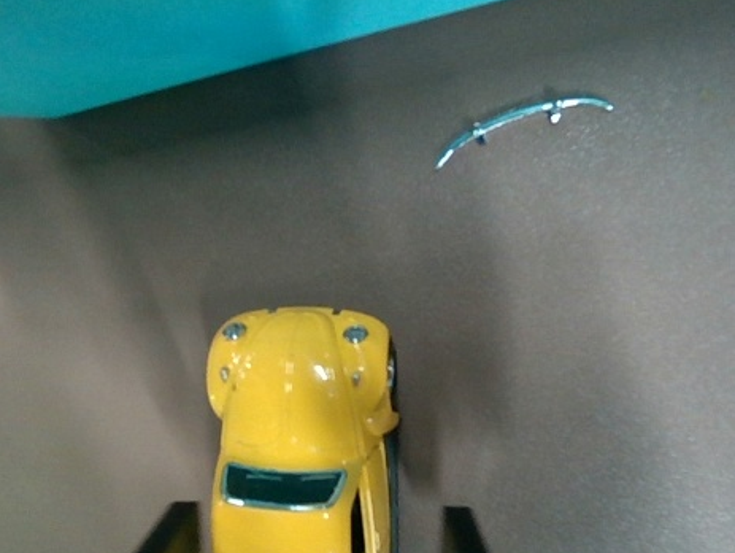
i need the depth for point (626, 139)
0.146 m
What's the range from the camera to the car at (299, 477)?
0.145 m
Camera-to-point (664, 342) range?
0.151 m
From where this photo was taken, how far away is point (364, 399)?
0.148 m
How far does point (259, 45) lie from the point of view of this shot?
0.141 m
